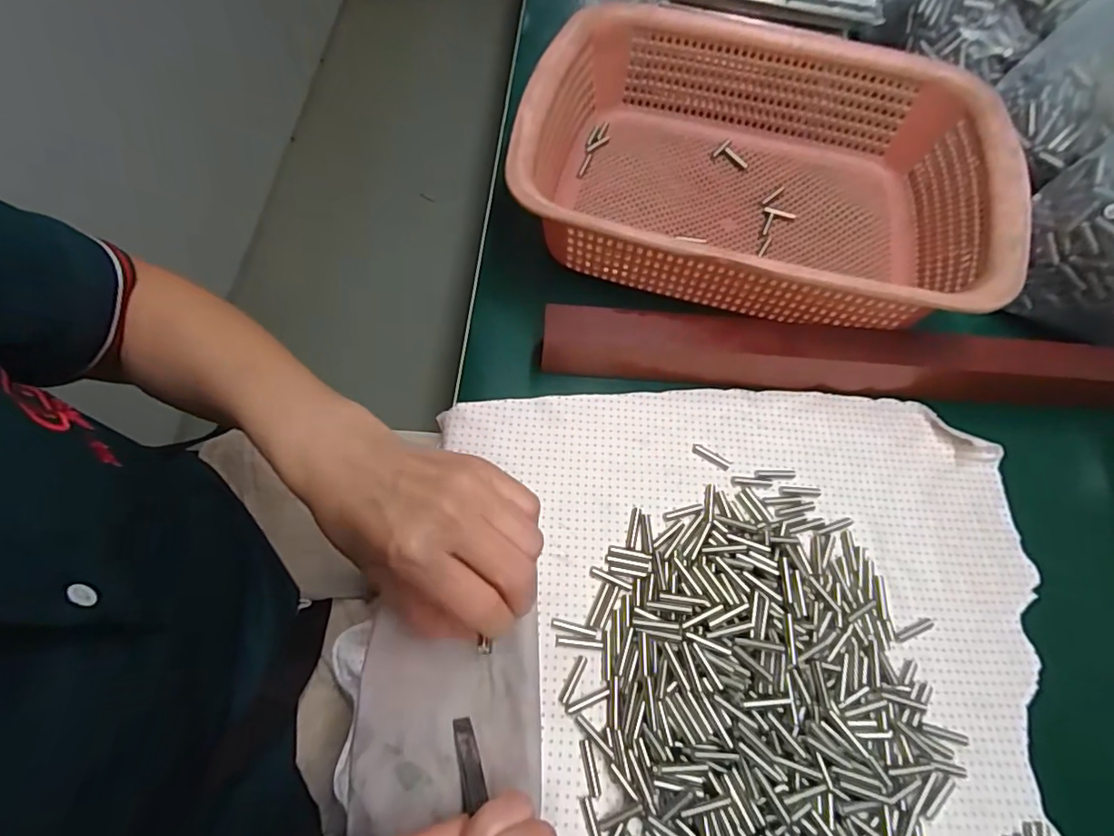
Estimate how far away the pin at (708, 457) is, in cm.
32.5
